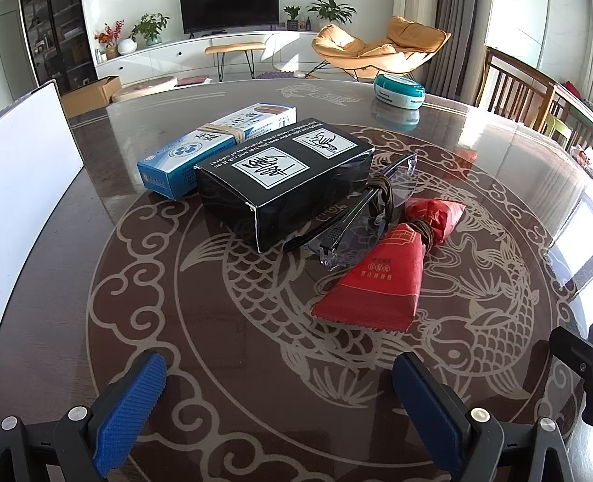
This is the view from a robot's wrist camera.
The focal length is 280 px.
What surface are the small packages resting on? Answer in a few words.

A shiny, dark brown patterned tabletop

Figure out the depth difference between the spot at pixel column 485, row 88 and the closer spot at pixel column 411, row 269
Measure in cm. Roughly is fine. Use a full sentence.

The depth offset of the spot at pixel column 485, row 88 relative to the spot at pixel column 411, row 269 is 156 cm.

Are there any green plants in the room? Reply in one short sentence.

Yes, there are green plants near the television.

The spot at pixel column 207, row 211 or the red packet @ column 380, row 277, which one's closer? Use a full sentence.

Between the red packet @ column 380, row 277 and the spot at pixel column 207, row 211, the lens is nearest to the red packet @ column 380, row 277.

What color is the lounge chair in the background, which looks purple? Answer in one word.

Tan

